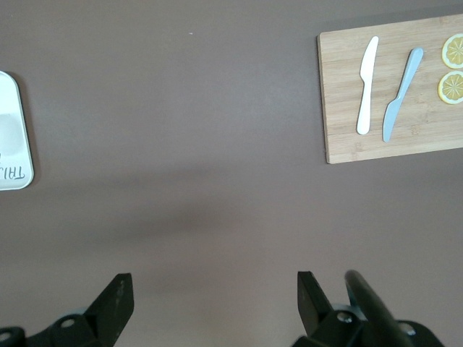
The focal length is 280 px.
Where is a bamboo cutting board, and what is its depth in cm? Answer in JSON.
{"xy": [428, 126], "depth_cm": 52.5}
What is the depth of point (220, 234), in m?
0.562
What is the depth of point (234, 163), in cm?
54.1
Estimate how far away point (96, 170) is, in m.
0.540
